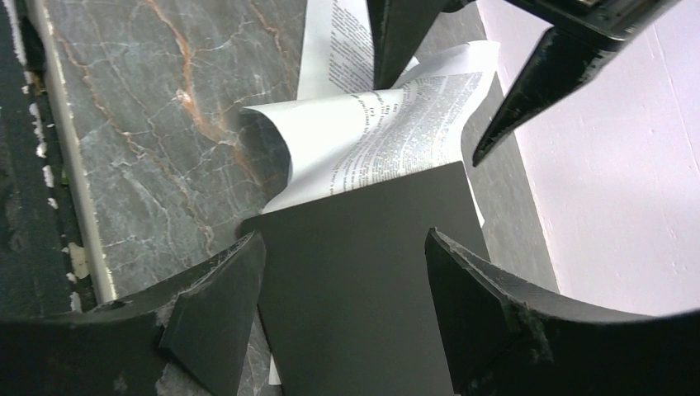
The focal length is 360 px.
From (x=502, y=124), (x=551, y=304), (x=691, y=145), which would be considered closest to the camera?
(x=551, y=304)

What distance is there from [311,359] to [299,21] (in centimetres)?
20.0

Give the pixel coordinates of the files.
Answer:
[371, 139]

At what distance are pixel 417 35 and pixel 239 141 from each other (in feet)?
0.373

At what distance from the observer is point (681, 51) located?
55.0cm

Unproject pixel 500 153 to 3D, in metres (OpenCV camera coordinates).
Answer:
(0.239, -0.072, 0.557)

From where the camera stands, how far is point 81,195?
4.50 inches

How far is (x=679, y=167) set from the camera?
22.26 inches

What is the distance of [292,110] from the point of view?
0.543ft

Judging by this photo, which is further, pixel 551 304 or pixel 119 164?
pixel 119 164

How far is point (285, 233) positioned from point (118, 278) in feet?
0.246

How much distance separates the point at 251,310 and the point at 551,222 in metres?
0.694

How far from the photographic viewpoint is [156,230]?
13.0 cm

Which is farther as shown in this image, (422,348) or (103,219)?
(422,348)

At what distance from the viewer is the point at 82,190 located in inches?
4.54

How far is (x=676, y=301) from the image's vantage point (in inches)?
23.05

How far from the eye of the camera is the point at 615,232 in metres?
0.622

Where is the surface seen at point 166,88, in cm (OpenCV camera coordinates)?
(-7.5, -4.6, 14.6)
